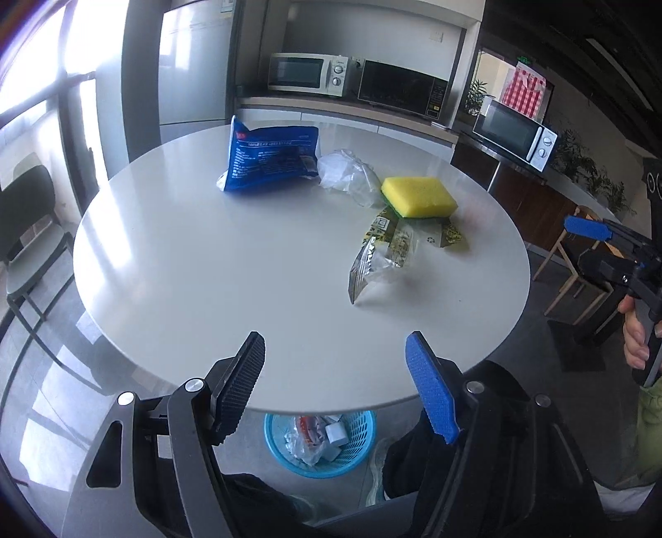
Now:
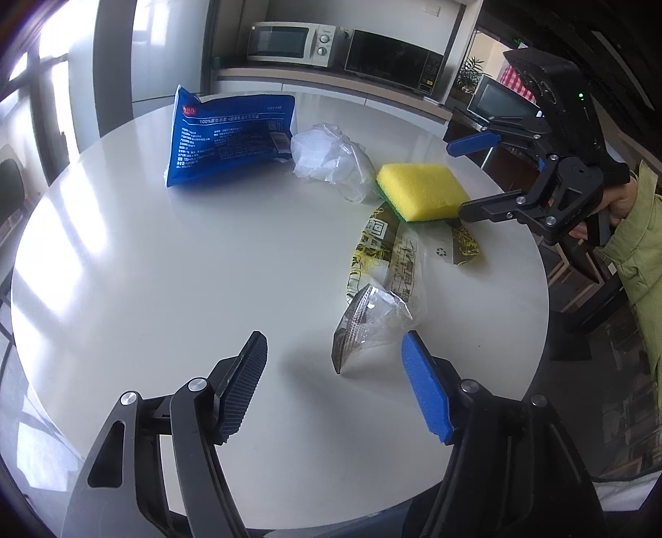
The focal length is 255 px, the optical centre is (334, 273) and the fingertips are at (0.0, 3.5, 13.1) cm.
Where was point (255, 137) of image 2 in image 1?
[290, 159]
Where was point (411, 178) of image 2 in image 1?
[406, 186]
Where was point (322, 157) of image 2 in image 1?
[341, 173]
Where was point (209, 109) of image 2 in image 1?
[255, 135]
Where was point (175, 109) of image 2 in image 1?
[231, 134]
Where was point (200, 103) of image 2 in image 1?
[248, 130]
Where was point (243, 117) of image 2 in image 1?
[280, 143]
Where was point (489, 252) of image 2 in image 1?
[473, 242]
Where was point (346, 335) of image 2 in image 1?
[356, 277]
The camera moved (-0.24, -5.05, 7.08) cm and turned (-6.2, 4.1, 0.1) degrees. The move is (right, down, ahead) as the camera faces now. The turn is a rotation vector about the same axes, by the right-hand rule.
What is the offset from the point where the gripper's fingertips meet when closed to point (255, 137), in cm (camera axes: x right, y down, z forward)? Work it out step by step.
In image 1: (290, 159)
Lens distortion: too large to triangulate
Depth by eye ≈ 23.6 cm
Right of the camera ≈ -8.4 cm
Down from the camera ≈ -14.6 cm
From the fingertips = (right, down, depth) - fingertips = (-8.4, -14.6, 23.6) - (0.0, 3.5, 13.1) = (-8.4, -18.1, 10.5) cm
Between the fingers? no
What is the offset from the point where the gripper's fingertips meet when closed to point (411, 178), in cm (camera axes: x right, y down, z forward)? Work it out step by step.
In image 1: (406, 186)
Lens distortion: small
Corrected for the turn = (406, 186) rotated by (6.2, -4.1, -0.1) degrees = (389, 156)
Shift in x = 389 - 411 = -22 px
Pixels from centre = 389 - 334 = 55 px
Depth = (focal length * move right - pixels from centre * move ahead) / shift = (255 * (-0.24) - 55 * 7.08) / (-22) = (-61.2 - 389.4) / (-22) = -450.6 / (-22) = 20.5 cm
Right of the camera ≈ 6.8 cm
Down from the camera ≈ -8.2 cm
From the fingertips = (right, down, depth) - fingertips = (6.8, -8.2, 20.5) - (0.0, 3.5, 13.1) = (6.8, -11.7, 7.4) cm
Between the fingers? no
